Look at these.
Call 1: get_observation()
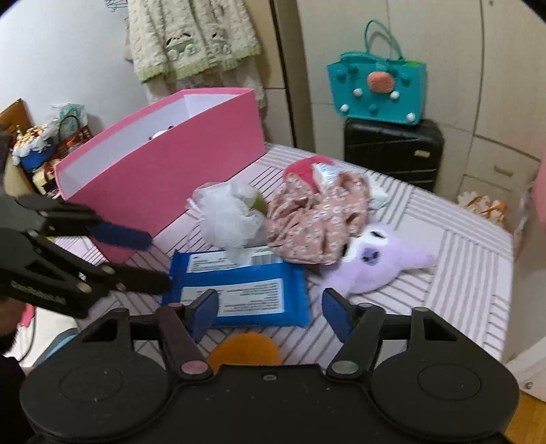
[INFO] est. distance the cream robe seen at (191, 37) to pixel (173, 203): 87.4 centimetres
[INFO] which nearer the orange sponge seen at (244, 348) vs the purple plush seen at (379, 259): the orange sponge
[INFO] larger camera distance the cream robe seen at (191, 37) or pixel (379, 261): the cream robe seen at (191, 37)
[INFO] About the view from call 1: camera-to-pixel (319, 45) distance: 76.2 centimetres
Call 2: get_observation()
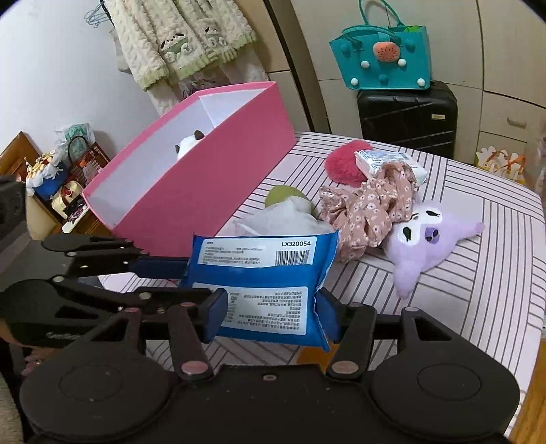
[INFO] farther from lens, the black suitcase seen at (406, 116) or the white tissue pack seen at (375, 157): the black suitcase
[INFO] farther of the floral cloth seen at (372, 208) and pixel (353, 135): pixel (353, 135)
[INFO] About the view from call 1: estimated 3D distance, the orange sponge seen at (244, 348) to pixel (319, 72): 103.6 centimetres
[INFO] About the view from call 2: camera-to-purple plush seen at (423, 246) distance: 18.0 centimetres
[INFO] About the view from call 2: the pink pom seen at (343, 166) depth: 27.4 centimetres
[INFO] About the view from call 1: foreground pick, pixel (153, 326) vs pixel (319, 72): pixel (153, 326)
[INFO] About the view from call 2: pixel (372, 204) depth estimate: 18.3 centimetres
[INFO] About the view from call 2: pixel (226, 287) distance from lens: 17.0 centimetres
